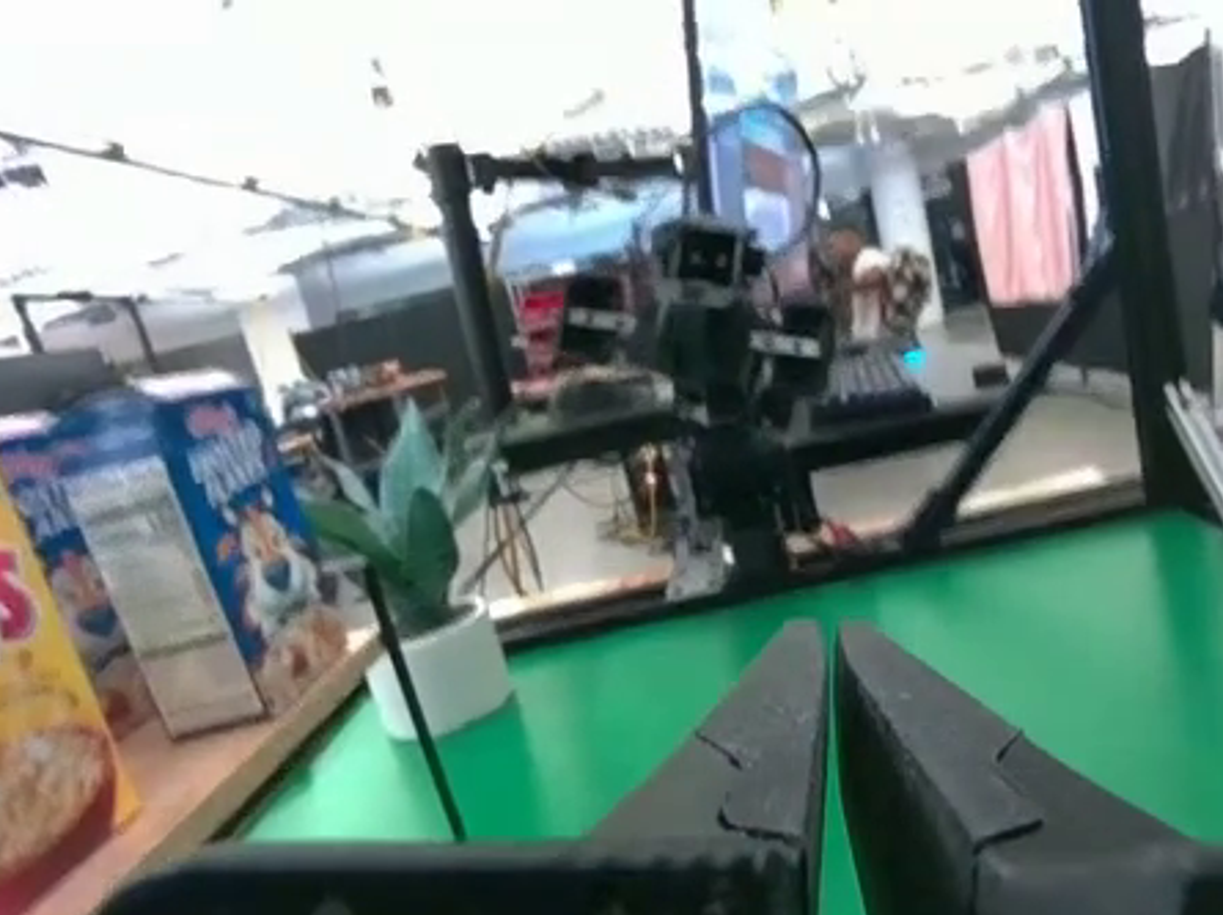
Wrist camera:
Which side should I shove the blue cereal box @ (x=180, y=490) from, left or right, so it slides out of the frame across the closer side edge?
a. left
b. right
b.
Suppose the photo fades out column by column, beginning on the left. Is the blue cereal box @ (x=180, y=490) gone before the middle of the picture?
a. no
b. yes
b.
